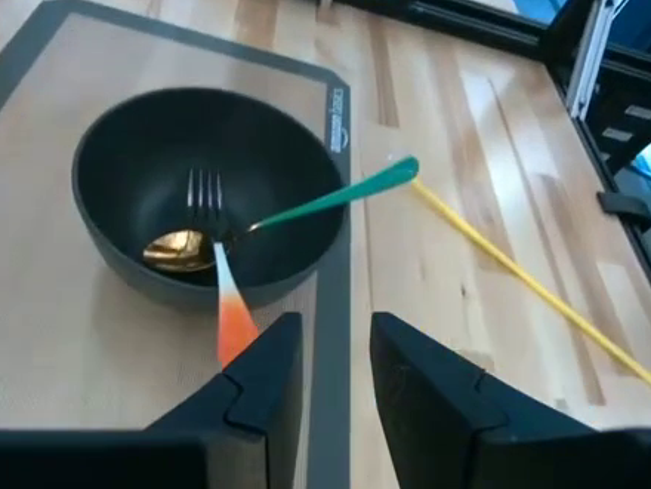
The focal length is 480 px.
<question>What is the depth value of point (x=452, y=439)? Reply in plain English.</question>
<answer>Seen from the camera, point (x=452, y=439) lies at a depth of 6.5 centimeters.</answer>
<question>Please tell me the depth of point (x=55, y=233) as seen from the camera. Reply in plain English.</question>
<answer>The range from the camera to point (x=55, y=233) is 29.6 centimeters.</answer>
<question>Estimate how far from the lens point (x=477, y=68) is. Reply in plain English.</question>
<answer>From where the picture was taken, point (x=477, y=68) is about 60.1 centimeters away.</answer>
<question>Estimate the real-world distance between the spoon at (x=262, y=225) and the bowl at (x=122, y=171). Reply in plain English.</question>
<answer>The distance from the spoon at (x=262, y=225) to the bowl at (x=122, y=171) is 9.3 centimeters.</answer>
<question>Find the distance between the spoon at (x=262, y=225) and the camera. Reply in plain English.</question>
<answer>From the lens, the spoon at (x=262, y=225) is about 31.1 centimeters away.</answer>
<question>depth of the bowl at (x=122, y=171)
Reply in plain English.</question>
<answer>The range from the camera to the bowl at (x=122, y=171) is 28.8 centimeters.</answer>
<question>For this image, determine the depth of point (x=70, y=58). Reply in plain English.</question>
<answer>Point (x=70, y=58) appears at a camera distance of 39.4 centimeters.</answer>
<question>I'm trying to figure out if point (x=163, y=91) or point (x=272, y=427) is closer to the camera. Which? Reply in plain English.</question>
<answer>Between point (x=163, y=91) and point (x=272, y=427), the one more in the foreground is point (x=272, y=427).</answer>
